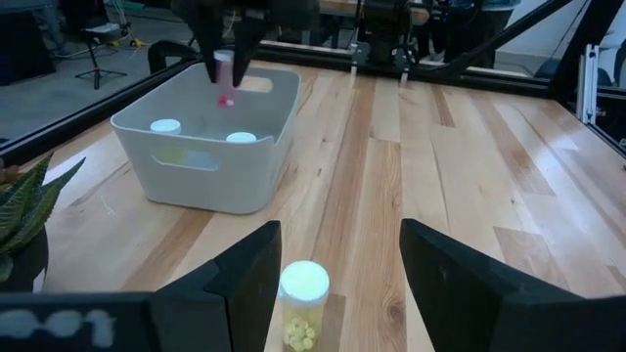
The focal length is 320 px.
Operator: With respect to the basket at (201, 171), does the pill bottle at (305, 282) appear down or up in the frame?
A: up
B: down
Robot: B: down
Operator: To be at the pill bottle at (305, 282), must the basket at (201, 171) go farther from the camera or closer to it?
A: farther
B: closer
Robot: B: closer
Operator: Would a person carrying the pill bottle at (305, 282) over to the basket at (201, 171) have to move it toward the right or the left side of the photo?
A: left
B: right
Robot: A: left
